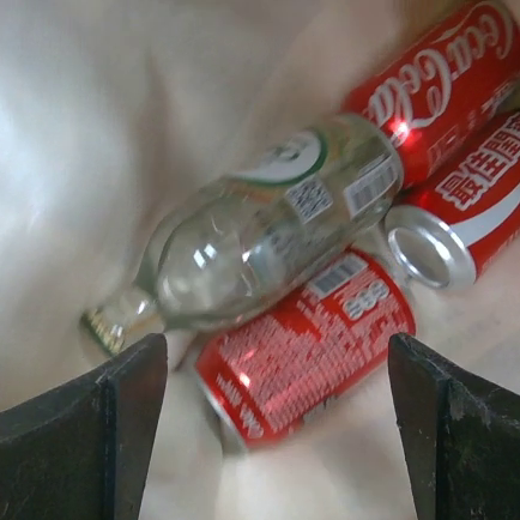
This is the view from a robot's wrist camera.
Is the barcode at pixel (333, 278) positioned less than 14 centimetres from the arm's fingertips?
Yes.

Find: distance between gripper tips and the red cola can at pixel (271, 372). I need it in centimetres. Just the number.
7.3

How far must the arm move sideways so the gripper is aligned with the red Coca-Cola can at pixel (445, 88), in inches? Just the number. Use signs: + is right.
3.5

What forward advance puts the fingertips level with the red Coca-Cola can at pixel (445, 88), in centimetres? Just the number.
16.1

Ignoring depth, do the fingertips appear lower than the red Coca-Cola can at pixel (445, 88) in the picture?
Yes.

